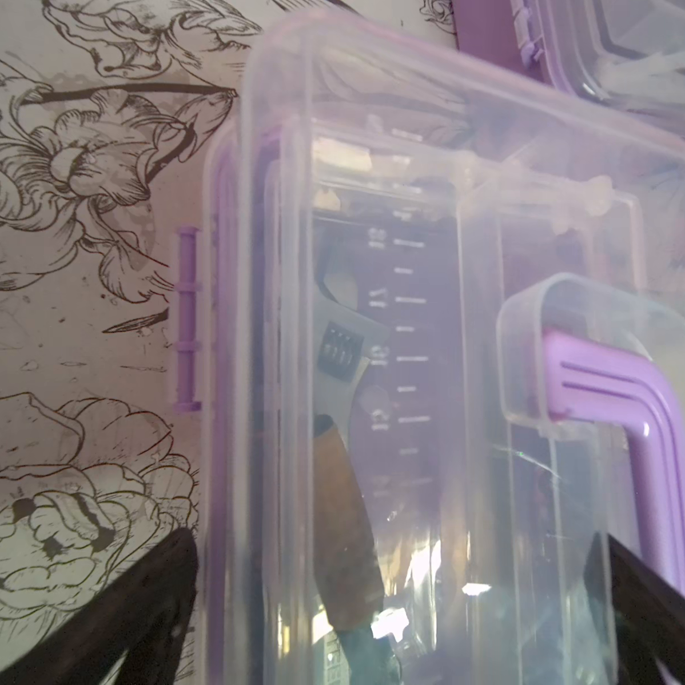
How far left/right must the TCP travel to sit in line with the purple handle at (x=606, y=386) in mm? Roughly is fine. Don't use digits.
fifty-seven millimetres to the right
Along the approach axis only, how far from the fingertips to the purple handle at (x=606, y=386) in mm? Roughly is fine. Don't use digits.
twenty-four millimetres
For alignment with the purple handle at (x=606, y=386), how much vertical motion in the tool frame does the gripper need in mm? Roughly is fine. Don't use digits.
thirty millimetres up
